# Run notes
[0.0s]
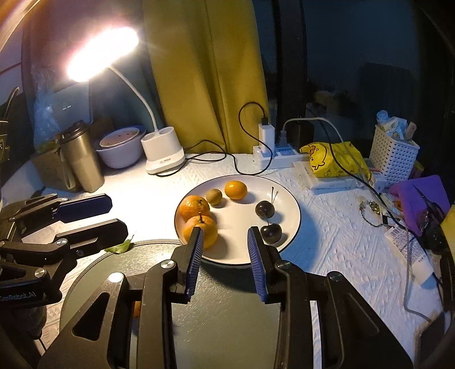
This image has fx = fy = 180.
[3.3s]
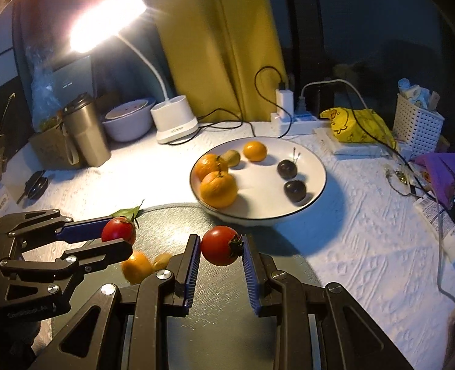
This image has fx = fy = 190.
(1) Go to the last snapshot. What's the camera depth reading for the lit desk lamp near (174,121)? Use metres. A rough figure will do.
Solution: 0.41
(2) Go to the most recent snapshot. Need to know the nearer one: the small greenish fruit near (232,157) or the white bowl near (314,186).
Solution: white bowl
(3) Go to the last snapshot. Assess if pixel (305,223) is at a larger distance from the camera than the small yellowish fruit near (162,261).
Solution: Yep.
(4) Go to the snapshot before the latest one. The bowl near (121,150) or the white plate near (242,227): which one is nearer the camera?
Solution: white plate
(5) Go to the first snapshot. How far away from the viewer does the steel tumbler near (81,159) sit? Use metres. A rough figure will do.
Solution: 0.29
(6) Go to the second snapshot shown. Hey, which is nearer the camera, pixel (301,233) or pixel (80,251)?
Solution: pixel (80,251)
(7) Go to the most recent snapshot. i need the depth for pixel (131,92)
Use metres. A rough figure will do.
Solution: 0.46
